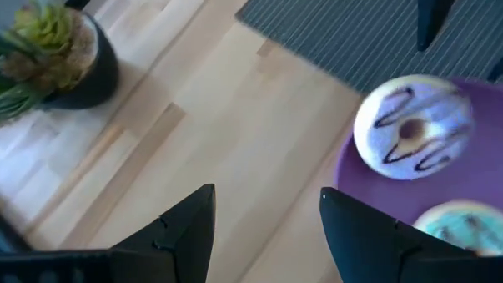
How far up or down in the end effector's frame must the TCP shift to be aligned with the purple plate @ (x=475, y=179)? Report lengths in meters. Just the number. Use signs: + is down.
0.050
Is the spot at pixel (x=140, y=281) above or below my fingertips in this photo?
Below
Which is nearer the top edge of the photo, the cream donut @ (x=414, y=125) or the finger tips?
The cream donut @ (x=414, y=125)
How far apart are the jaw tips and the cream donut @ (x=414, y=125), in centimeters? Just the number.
16.5
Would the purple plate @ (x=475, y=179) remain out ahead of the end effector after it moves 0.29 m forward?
No
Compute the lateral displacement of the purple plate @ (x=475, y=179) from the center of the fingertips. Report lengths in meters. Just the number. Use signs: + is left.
-0.192
